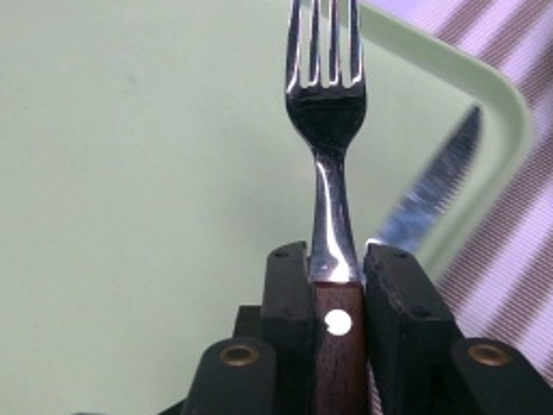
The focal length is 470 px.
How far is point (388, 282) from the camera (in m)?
0.084
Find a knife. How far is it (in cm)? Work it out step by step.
Location: (427, 198)
Opposite edges: (423, 173), (452, 195)
Size in the image = √((452 - 423)² + (195 - 173)²) = 36 px
Actual size ≈ 1.4 cm
Depth = focal length · actual size / size in the image = 470 · 1.4 / 36 = 18.3 cm
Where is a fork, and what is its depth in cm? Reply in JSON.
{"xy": [325, 104], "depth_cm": 11.6}
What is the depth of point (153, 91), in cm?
21.7
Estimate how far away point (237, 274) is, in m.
0.180
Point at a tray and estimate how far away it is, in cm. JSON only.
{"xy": [78, 173], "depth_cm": 20.4}
